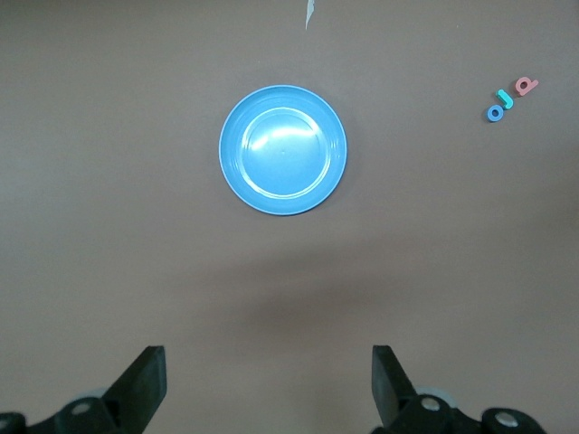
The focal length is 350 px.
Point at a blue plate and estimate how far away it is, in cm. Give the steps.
Location: (282, 142)
Edges: (282, 85), (282, 214)
Span in the image = 214 - 85 = 129 px
Actual span ≈ 19.8 cm
Depth = focal length × actual span / span in the image = 350 × 19.8 / 129 = 53.7 cm
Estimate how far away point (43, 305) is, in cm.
59.5
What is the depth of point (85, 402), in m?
0.10
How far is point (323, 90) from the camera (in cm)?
54.9
